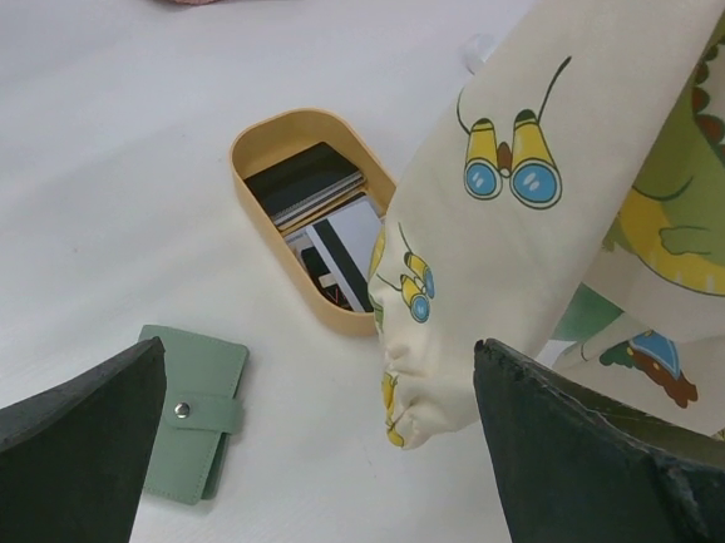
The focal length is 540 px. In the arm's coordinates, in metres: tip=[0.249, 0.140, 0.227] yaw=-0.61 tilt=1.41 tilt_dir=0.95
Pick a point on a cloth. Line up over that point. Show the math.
Cloth: pixel (637, 132)
Spot straight below the gripper: (303, 488)
Offset right in the picture ≈ 0.060 m
Offset up in the picture ≈ 0.019 m
Picture right, in the arm's axes = (cos(yaw), sin(yaw)) = (cos(-0.61), sin(-0.61)) = (0.820, -0.573)
Picture up, in the arm's axes = (-sin(yaw), cos(yaw)) = (0.573, 0.820)
Move = offset right · picture right + offset up · picture up = 0.060 · (0.820, -0.573) + 0.019 · (0.573, 0.820) = (0.060, -0.019) m
New position = tip + move = (0.249, 0.140) + (0.060, -0.019) = (0.309, 0.121) m
Distance to move = √(0.060² + (-0.019)²) = 0.063 m
Lined up before the move (within 0.02 m)? 0.063 ≥ 0.02, so no
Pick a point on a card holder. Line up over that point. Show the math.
Card holder: pixel (206, 360)
Spot straight below the gripper: (303, 488)
Offset right in the picture ≈ -0.065 m
Offset up in the picture ≈ 0.078 m
Picture right, in the arm's axes = (cos(yaw), sin(yaw)) = (cos(-0.61), sin(-0.61)) = (0.820, -0.573)
Picture up, in the arm's axes = (-sin(yaw), cos(yaw)) = (0.573, 0.820)
Move = offset right · picture right + offset up · picture up = -0.065 · (0.820, -0.573) + 0.078 · (0.573, 0.820) = (-0.009, 0.101) m
New position = tip + move = (0.249, 0.140) + (-0.009, 0.101) = (0.240, 0.241) m
Distance to move = √((-0.009)² + 0.101²) = 0.101 m
Lined up before the move (within 0.02 m)? 0.101 ≥ 0.02, so no
